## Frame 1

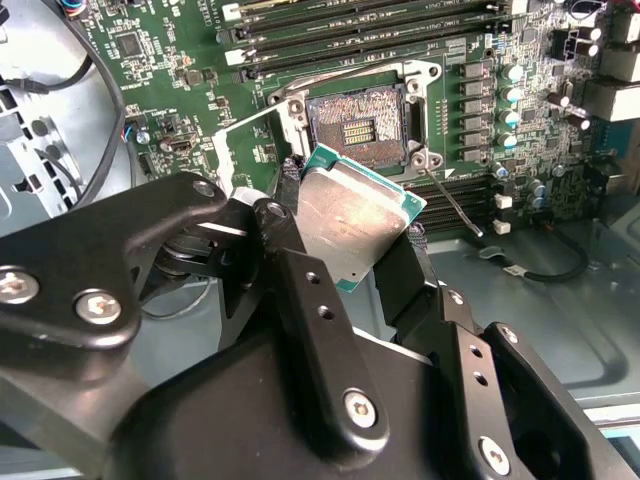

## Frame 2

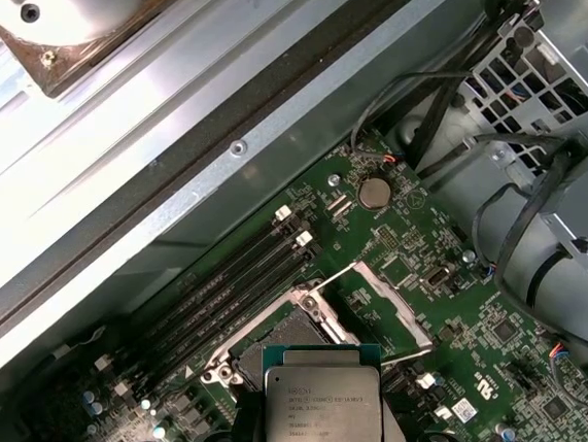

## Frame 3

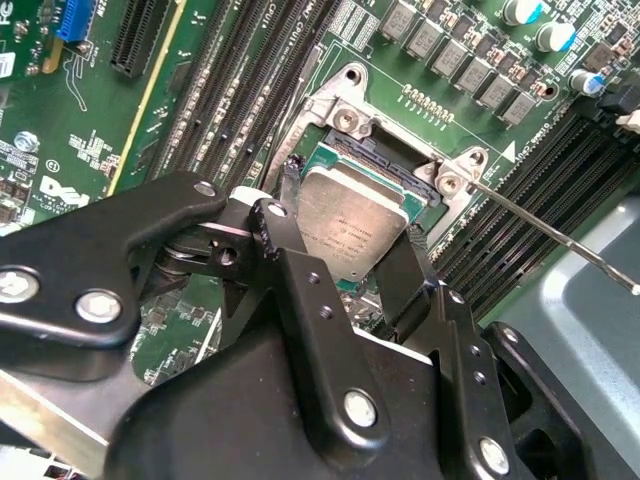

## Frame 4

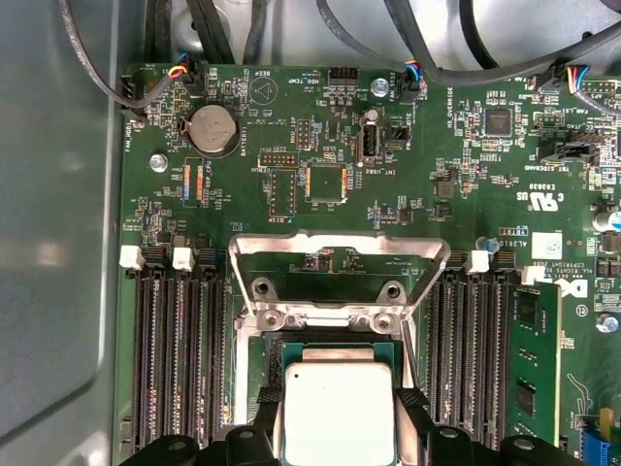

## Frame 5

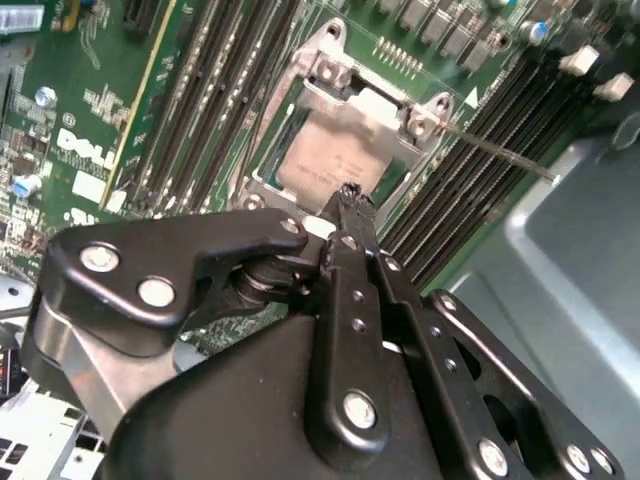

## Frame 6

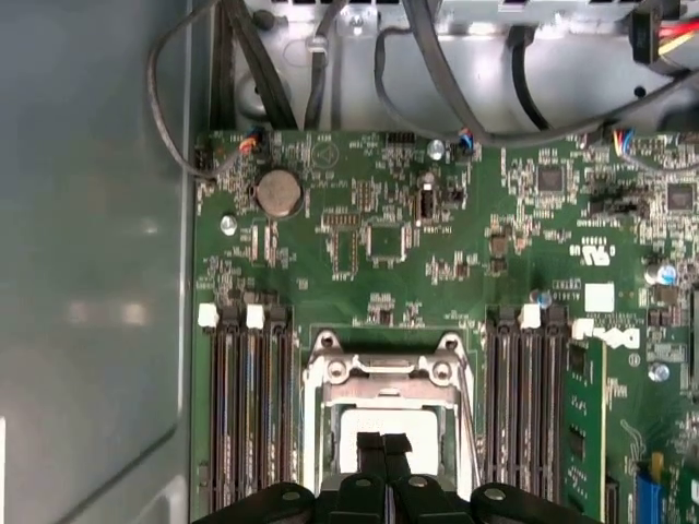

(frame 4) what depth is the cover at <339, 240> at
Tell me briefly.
The cover at <339, 240> sits 16.5 centimeters from the camera.
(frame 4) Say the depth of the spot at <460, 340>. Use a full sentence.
Judging by eye, the spot at <460, 340> is 16.1 centimeters from the camera.
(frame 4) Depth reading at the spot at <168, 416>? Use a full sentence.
The spot at <168, 416> appears at a camera distance of 16.1 centimeters.
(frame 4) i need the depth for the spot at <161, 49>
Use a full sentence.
The distance from the camera to the spot at <161, 49> comes out to 18.2 centimeters.
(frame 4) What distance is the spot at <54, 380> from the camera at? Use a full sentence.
From where the picture was taken, the spot at <54, 380> is about 13.0 centimeters away.
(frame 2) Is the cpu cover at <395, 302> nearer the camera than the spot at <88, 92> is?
yes
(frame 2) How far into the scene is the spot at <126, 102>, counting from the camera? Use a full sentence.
The spot at <126, 102> appears at a camera distance of 29.8 centimeters.
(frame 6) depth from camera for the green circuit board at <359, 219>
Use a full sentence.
The camera is separated from the green circuit board at <359, 219> by 19.6 centimeters.
